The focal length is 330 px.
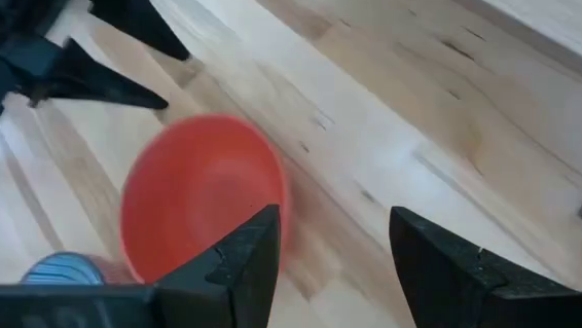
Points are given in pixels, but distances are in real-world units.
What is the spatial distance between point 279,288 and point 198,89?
238 millimetres

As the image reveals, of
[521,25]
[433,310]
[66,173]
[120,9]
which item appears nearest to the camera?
[433,310]

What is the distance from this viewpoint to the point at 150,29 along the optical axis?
0.850 ft

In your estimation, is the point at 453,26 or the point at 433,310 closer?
the point at 433,310

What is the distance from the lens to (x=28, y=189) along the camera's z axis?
0.444m

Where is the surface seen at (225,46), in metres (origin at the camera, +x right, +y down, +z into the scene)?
(-0.076, -0.138, 0.393)

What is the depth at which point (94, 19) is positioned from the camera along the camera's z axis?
19.12 inches

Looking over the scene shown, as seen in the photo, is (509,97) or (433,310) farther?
(509,97)

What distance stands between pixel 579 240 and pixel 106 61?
54.9 centimetres

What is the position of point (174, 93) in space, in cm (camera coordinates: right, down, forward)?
(-13.9, -8.5, 40.2)

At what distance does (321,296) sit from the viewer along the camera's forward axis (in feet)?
0.955

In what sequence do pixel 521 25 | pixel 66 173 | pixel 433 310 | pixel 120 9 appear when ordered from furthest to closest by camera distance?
1. pixel 66 173
2. pixel 521 25
3. pixel 120 9
4. pixel 433 310

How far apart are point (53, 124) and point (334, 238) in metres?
0.410

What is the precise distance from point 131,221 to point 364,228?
0.204 m

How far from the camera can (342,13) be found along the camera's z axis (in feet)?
1.161

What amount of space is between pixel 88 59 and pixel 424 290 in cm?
22.7

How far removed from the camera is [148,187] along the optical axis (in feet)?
1.028

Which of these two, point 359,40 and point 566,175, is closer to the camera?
point 566,175

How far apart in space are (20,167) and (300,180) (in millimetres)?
399

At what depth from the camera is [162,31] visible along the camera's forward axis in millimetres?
260

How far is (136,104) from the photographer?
244 millimetres

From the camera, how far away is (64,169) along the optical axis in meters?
0.431

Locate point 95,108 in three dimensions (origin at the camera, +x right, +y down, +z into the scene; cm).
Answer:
(-25.4, -7.2, 43.9)
